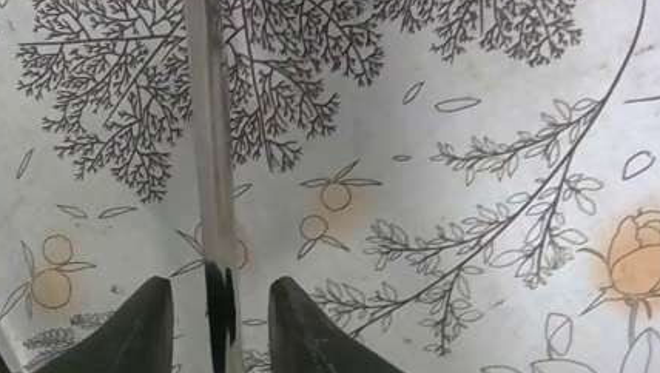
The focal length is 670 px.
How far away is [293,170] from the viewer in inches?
6.08

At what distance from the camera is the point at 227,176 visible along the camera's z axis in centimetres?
15.5

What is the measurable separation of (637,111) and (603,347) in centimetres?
5.2

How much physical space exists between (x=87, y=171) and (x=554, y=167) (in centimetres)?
10.7

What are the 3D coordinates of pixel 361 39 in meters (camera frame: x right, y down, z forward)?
(0.006, -0.032, 0.149)

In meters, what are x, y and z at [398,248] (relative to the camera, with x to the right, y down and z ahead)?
(0.015, 0.014, 0.156)

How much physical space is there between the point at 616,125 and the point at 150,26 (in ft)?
0.337

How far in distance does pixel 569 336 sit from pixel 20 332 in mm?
135

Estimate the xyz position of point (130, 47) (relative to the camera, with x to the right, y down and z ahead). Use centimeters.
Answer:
(-4.7, -3.3, 15.1)

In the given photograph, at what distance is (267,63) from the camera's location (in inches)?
5.94

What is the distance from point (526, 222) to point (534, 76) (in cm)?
3.1

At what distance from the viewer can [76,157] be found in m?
0.157

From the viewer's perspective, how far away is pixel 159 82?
15.2cm

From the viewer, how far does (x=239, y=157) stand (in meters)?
0.155

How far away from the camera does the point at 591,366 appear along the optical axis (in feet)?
0.521

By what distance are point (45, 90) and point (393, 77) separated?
82 millimetres

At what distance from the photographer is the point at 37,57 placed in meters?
0.153

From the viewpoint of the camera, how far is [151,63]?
5.98 inches
